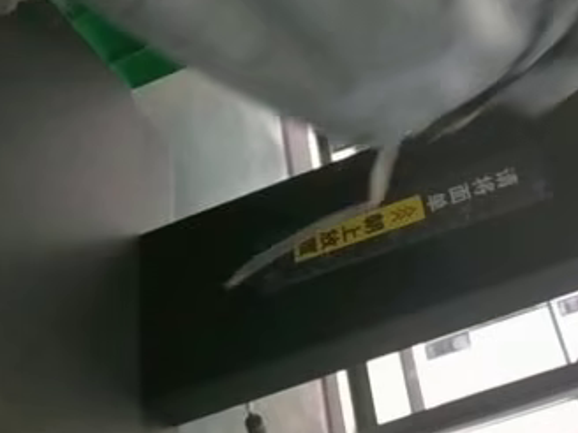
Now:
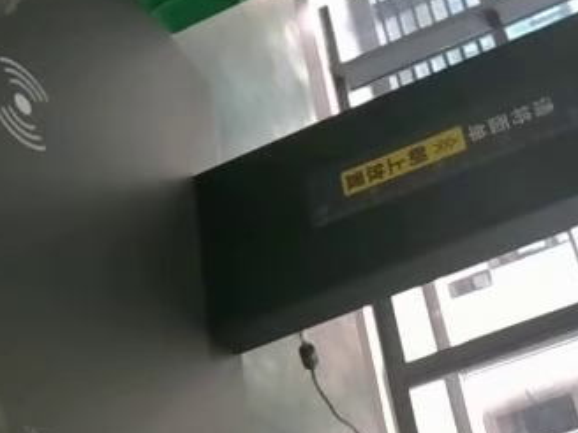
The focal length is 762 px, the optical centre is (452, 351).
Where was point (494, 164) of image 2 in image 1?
[454, 235]
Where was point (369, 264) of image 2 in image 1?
[326, 332]
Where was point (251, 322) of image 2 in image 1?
[192, 392]
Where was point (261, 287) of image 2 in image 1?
[203, 356]
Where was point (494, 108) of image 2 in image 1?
[456, 177]
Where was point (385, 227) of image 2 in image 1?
[337, 297]
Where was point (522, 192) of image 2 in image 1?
[482, 266]
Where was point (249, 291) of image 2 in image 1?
[190, 359]
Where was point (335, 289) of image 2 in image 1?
[289, 357]
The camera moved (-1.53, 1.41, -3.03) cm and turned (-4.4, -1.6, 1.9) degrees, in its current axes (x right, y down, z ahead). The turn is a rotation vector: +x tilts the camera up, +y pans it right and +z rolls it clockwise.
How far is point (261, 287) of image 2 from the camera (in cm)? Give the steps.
Match in image 1: (203, 356)
Lens distortion: small
Corrected for the turn = (203, 356) rotated by (4.4, 1.6, -1.9) degrees = (225, 305)
Parallax in x = 225 - 261 = -36 px
Pixels from centre = 225 - 452 = -227 px
Depth = (focal length * move right - pixels from centre * move ahead) / parallax = (762 * (-1.53) - (-227) * (-3.03)) / (-36) = (-1165.86 - 687.81) / (-36) = -1853.67 / (-36) = 51.5 cm
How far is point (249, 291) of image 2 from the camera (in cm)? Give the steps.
Match in image 1: (190, 359)
Lens distortion: small
Corrected for the turn = (190, 359) rotated by (4.4, 1.6, -1.9) degrees = (213, 309)
Parallax in x = 213 - 249 = -36 px
Pixels from centre = 213 - 452 = -239 px
Depth = (focal length * move right - pixels from centre * move ahead) / parallax = (762 * (-1.53) - (-239) * (-3.03)) / (-36) = (-1165.86 - 724.17) / (-36) = -1890.03 / (-36) = 52.5 cm
